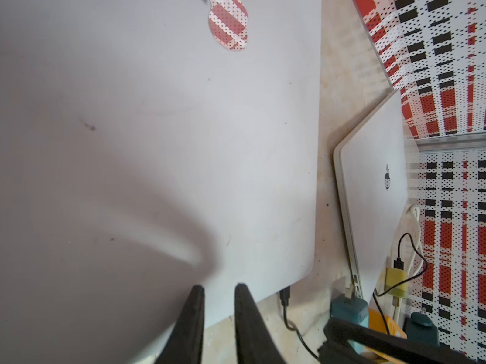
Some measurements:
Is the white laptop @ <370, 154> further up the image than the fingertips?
yes
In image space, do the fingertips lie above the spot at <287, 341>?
yes
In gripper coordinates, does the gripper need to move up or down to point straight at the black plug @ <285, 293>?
down
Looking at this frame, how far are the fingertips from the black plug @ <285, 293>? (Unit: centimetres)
8.9 centimeters
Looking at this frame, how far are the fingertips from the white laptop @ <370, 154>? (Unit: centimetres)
27.6 centimeters
